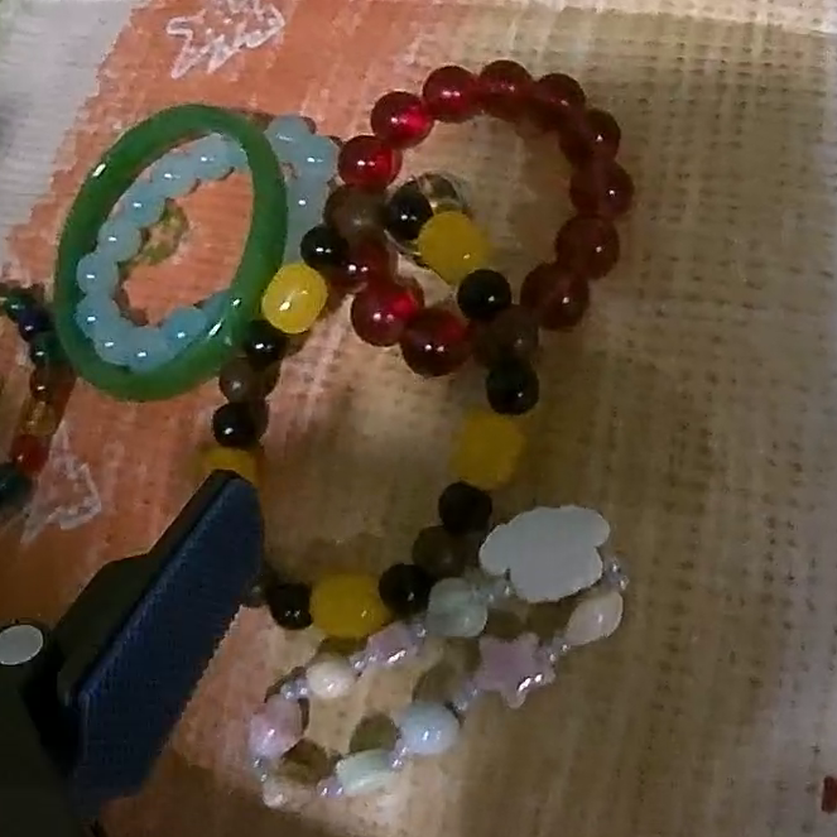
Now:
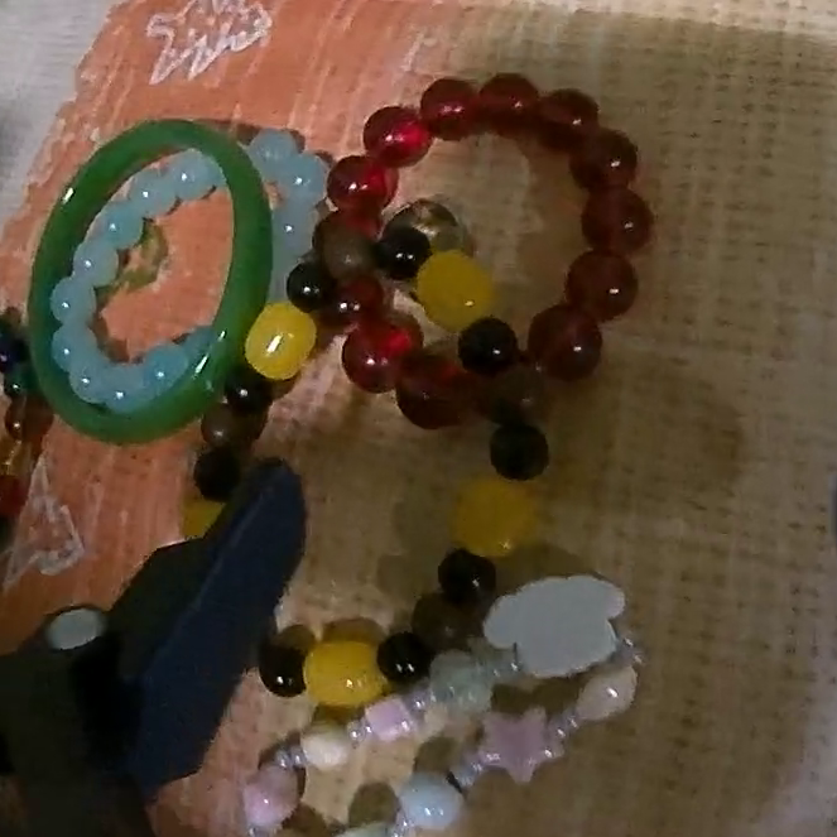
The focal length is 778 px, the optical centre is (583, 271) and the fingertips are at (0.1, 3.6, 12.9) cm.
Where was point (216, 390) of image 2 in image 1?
[234, 345]
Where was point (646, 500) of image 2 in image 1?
[631, 437]
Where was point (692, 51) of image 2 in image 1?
[670, 40]
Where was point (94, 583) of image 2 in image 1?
[111, 538]
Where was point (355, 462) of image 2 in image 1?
[362, 409]
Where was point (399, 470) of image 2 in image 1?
[402, 415]
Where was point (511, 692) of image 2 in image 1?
[506, 617]
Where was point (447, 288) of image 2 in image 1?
[447, 244]
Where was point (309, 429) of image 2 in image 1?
[320, 382]
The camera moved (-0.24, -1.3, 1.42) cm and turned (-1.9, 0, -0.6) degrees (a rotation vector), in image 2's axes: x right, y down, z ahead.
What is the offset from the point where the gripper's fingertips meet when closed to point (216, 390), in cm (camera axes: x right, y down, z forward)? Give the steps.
Match in image 1: (234, 345)
Lens distortion: noticeable, but triangulation still works here
With the camera's turn undone = (234, 345) rotated by (1.9, 0, 0.6) degrees = (234, 315)
Parallax in y = 315 - 390 = -75 px
Pixels from centre = 315 - 271 = 44 px
Depth = (focal length · move down - pixels from centre · move ahead) / parallax = (778 · (-1.3) - 44 · 1.42) / (-75) = (-1011.4 - 62.48) / (-75) = -1073.88 / (-75) = 14.3 cm
Right of the camera ≈ -7.4 cm
Down from the camera ≈ 2.4 cm
Offset = (right, down, depth) - fingertips = (-7.4, 2.4, 14.3) - (0.1, 3.6, 12.9) = (-7.5, -1.2, 1.4) cm
Between the fingers? no
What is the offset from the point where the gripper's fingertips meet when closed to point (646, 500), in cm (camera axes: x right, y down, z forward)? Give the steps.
Match in image 1: (631, 437)
Lens distortion: small
With the camera's turn undone = (631, 437) rotated by (1.9, 0, 0.6) degrees = (629, 411)
Parallax in y = 411 - 500 = -89 px
Pixels from centre = 411 - 271 = 140 px
Depth = (focal length · move down - pixels from centre · move ahead) / parallax = (778 · (-1.3) - 140 · 1.42) / (-89) = (-1011.4 - 198.8) / (-89) = -1210.2 / (-89) = 13.6 cm
Right of the camera = (x - centre x) · depth / focal length = (646 - 583) · 13.6 / 778 = 1.1 cm
Down from the camera = (y - centre y) · depth / focal length = (500 - 271) · 13.6 / 778 = 4.0 cm
Offset = (right, down, depth) - fingertips = (1.1, 4.0, 13.6) - (0.1, 3.6, 12.9) = (1.0, 0.4, 0.7) cm
Between the fingers? maybe
